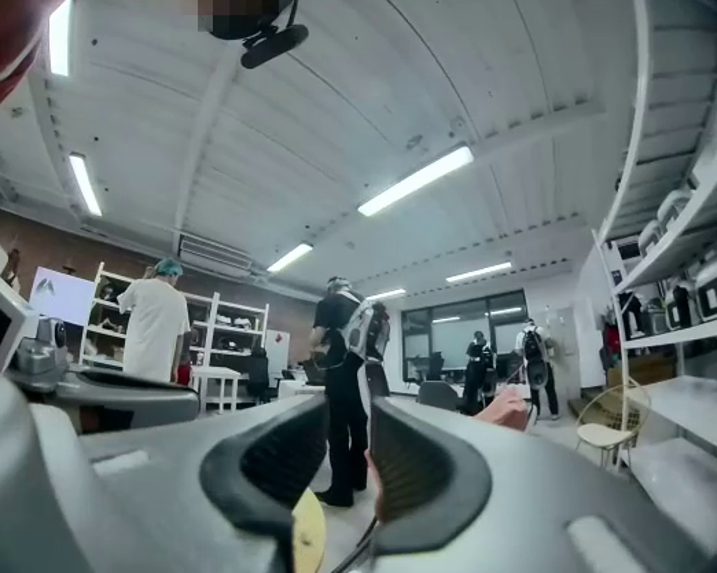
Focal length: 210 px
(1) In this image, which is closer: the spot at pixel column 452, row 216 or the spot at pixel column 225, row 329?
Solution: The spot at pixel column 452, row 216 is closer to the camera.
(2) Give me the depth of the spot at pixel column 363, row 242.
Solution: I'd estimate 3.28 metres.
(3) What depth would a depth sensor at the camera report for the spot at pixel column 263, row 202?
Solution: 2.34 metres from the camera.
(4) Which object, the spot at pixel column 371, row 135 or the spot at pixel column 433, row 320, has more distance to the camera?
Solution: The spot at pixel column 433, row 320 is further away.
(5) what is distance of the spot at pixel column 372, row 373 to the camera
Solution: Close to 1.24 metres.
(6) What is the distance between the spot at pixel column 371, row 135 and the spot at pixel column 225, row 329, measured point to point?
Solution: Just about 3.43 metres.
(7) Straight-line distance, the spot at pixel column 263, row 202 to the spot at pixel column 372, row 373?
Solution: About 2.33 metres, straight-line.
